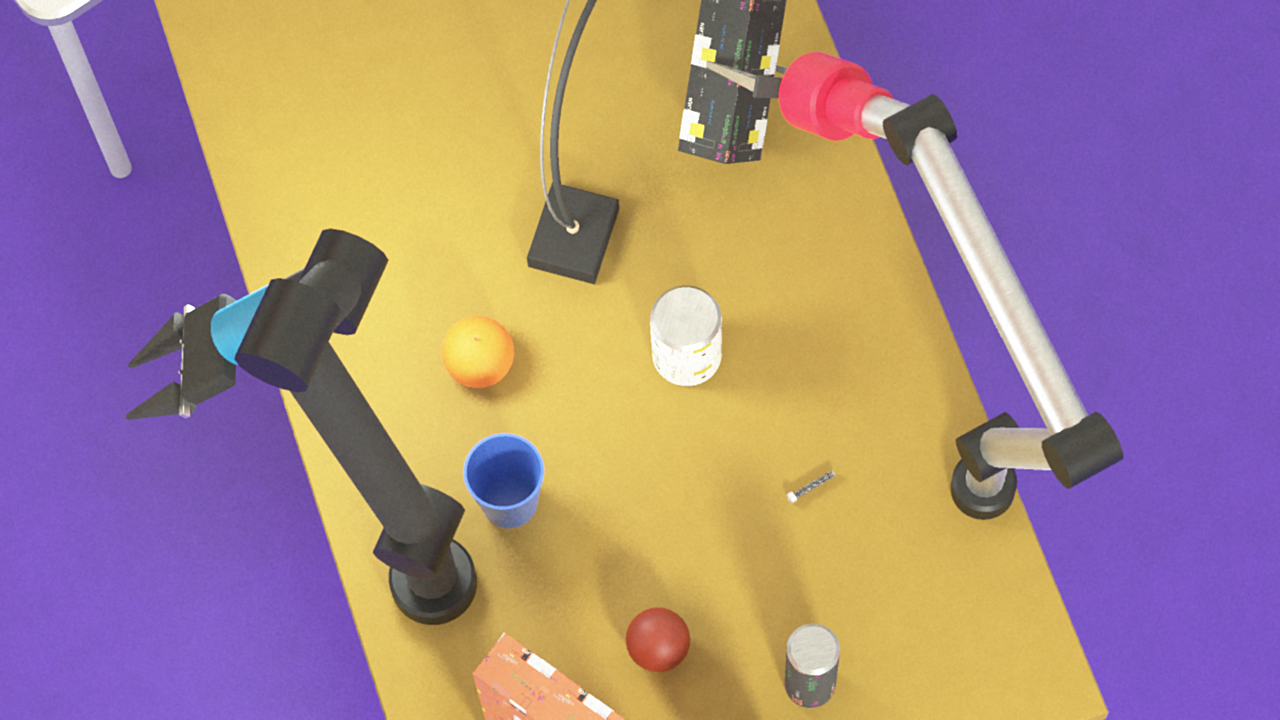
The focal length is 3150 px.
> Could you estimate how far the bolt near <809, 487> is from the camera? Use m.
It's 3.32 meters away.
> How far from the can near <811, 665> is the ball near <658, 639>? Use m.
The distance is about 0.17 meters.
> How far does the camera sit from the can near <811, 665>? Use m.
3.12 meters or so.
> How far is point <816, 142> away from the bolt near <809, 487>? Use m.
0.41 meters
> Tell me the distance between the camera and point <161, 354>. Use m.
Approximately 3.07 meters.
